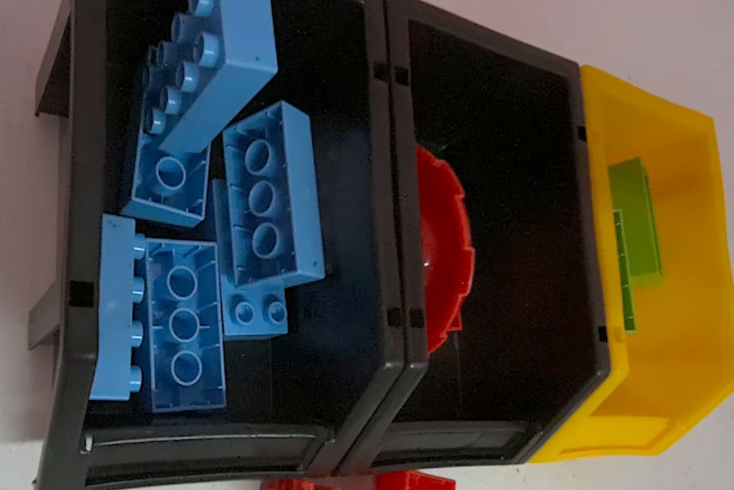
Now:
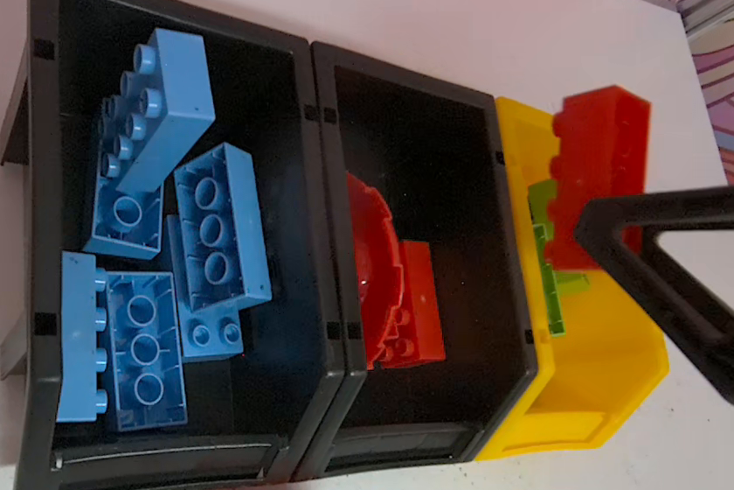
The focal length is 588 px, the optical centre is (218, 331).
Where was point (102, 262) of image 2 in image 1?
[142, 228]
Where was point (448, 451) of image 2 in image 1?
[501, 451]
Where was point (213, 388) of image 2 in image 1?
[253, 371]
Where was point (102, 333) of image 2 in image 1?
[139, 305]
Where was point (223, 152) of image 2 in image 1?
[279, 112]
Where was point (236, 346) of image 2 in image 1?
[280, 327]
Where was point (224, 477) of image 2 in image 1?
[261, 467]
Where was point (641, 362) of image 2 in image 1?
[716, 367]
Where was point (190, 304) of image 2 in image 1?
[233, 278]
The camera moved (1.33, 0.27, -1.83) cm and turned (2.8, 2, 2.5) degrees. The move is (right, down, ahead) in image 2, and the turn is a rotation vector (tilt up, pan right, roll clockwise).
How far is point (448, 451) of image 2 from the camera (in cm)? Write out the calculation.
In image 1: (501, 451)
Lens distortion: small, but non-square pixels can throw off triangulation
Depth: about 30.8 cm
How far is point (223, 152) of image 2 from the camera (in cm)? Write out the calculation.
In image 1: (279, 112)
Lens distortion: small, but non-square pixels can throw off triangulation
Depth: about 25.8 cm
